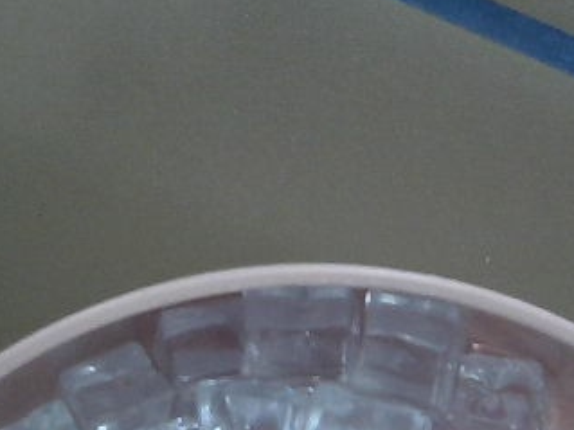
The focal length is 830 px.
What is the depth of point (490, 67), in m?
0.23
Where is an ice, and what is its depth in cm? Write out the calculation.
Location: (303, 328)
Endpoints: (246, 332), (358, 334)
Span in the image = √((358 - 246)² + (334 - 332)²) = 112 px
Real span ≈ 2.5 cm
Depth = focal length · real span / span in the image = 830 · 2.5 / 112 = 18.5 cm
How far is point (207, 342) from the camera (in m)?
0.19
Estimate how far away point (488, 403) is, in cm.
19.4
